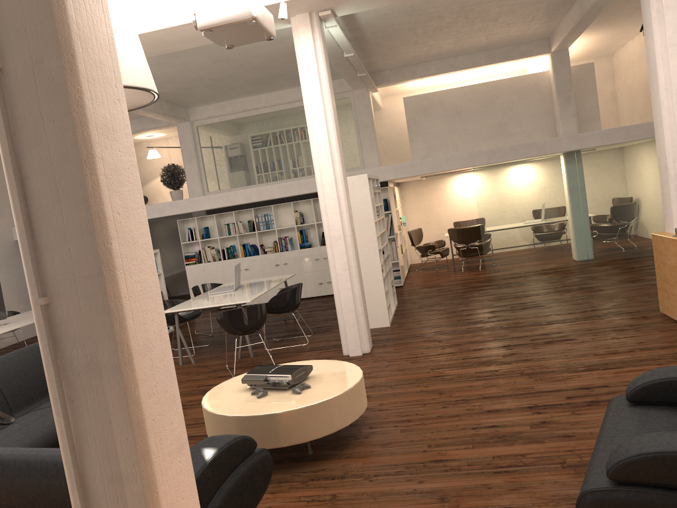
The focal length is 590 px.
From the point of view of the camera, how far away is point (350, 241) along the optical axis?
861cm

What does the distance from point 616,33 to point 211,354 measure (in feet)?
40.1

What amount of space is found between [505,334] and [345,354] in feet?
7.82

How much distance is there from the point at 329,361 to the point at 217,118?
1058 centimetres

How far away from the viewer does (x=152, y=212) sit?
14912 mm

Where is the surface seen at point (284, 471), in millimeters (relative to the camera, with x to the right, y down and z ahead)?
(-479, 1932, 5215)

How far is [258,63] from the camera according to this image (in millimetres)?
11962

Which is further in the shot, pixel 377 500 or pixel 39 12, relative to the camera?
pixel 377 500

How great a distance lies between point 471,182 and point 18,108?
16881 millimetres

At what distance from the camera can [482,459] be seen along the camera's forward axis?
15.9 feet

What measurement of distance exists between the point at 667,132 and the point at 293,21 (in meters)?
5.32

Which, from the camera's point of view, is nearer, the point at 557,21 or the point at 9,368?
the point at 9,368

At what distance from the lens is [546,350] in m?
7.52

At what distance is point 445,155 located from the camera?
1498 cm

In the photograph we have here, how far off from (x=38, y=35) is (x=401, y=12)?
876cm

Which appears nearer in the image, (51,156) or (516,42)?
(51,156)

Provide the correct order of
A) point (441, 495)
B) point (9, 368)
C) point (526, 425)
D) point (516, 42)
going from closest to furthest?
point (441, 495)
point (526, 425)
point (9, 368)
point (516, 42)

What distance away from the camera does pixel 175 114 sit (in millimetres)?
14565

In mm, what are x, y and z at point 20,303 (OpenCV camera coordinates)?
(-8440, 1326, 15577)

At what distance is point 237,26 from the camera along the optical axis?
5330 millimetres

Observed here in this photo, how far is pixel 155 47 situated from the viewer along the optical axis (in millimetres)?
8808

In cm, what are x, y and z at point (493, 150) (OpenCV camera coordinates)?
(354, -236, 1337)

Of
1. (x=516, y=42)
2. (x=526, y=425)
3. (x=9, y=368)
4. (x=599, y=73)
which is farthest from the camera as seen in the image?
(x=599, y=73)
